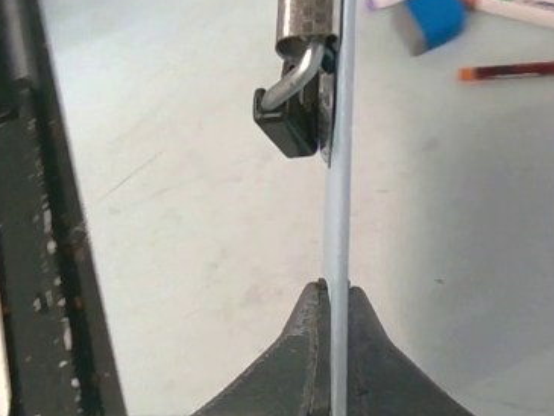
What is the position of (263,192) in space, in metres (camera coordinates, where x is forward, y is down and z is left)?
(0.498, -0.012, 0.009)

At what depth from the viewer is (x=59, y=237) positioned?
20.57 inches

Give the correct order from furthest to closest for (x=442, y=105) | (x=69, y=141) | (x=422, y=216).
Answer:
1. (x=69, y=141)
2. (x=442, y=105)
3. (x=422, y=216)

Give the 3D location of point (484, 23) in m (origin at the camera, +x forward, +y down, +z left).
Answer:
(0.521, -0.150, -0.169)

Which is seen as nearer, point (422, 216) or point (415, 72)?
point (422, 216)

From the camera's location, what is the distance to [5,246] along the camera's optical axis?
52.7 cm

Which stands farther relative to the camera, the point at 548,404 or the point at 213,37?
the point at 213,37

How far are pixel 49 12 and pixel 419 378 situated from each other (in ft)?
2.065

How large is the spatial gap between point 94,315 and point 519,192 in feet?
1.045

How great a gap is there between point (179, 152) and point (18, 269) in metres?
0.150

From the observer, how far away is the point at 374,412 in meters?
0.077

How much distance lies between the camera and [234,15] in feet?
1.918

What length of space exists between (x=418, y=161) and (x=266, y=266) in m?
0.135

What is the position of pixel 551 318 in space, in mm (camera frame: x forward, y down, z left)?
(407, 71, -178)

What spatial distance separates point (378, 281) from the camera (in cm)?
44.5

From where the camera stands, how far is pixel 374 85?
0.518 metres

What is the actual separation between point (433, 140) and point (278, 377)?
41.8 centimetres

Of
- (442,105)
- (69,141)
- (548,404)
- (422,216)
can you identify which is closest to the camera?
(548,404)

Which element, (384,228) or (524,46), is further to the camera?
(524,46)

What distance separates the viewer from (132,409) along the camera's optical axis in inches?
17.60

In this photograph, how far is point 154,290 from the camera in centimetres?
48.2

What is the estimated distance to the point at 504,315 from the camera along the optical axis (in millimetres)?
415

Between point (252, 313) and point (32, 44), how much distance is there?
34.7cm
